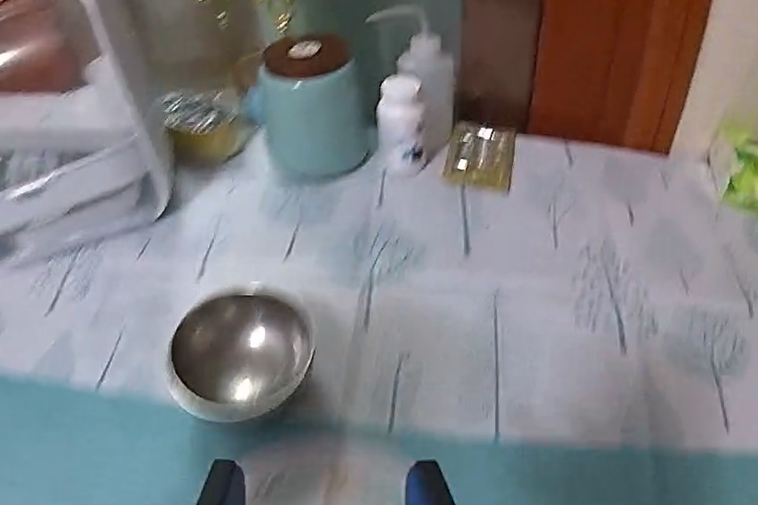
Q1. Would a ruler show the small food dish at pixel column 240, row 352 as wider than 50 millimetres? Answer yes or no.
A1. Yes.

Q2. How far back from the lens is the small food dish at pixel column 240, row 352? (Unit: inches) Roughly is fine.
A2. Roughly 17 inches.

